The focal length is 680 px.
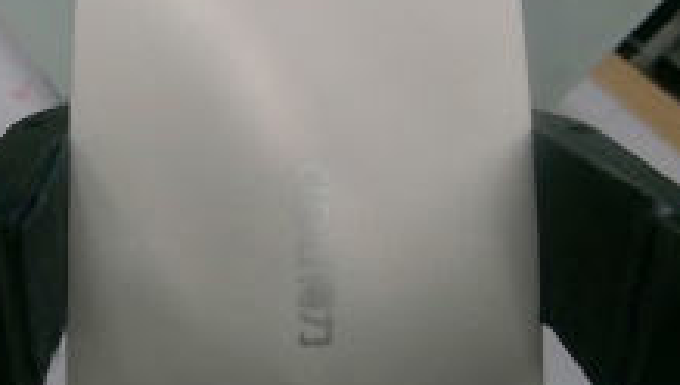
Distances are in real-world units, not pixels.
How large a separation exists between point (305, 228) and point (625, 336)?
3.8 cm

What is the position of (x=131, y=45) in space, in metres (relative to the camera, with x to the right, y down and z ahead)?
(-0.027, -0.019, 0.085)

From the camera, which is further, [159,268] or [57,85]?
[57,85]

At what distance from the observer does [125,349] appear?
86 millimetres

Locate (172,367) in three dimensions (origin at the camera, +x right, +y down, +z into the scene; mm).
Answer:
(-21, 22, 86)

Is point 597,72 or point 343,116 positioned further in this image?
point 597,72

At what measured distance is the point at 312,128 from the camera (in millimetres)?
88

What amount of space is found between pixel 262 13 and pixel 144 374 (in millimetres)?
49

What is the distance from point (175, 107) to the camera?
0.086m

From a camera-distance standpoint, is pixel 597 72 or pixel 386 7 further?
pixel 597 72

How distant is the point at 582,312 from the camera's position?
8.8 centimetres

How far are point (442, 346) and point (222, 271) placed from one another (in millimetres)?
30

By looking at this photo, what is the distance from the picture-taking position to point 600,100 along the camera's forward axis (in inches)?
16.19

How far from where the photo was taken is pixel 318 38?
89 mm

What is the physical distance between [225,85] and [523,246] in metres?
0.044

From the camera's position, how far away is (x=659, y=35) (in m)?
1.575

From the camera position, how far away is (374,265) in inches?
3.49
